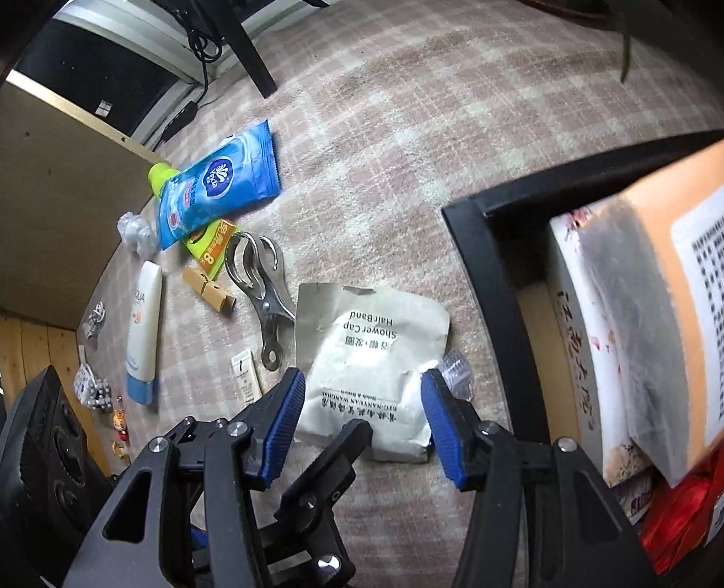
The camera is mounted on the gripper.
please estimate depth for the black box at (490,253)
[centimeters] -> 8.3 cm
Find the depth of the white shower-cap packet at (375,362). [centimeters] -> 12.5 cm
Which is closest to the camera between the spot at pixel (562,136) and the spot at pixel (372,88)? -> the spot at pixel (562,136)
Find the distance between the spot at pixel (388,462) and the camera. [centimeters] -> 13.6 cm
